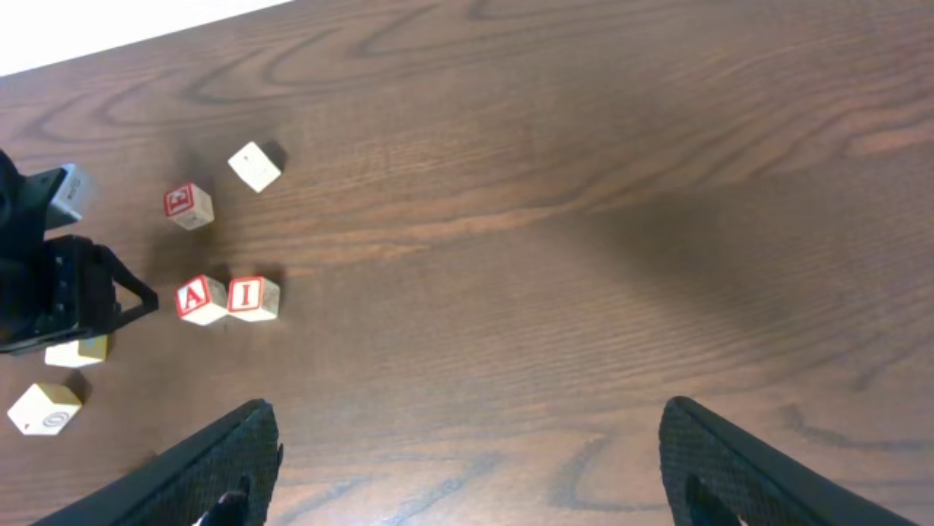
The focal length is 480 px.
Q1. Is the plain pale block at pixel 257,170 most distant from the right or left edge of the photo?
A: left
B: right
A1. B: right

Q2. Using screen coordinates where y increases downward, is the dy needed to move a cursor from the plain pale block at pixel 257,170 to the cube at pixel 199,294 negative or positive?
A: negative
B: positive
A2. B: positive

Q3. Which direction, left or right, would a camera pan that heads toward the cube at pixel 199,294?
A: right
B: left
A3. B: left

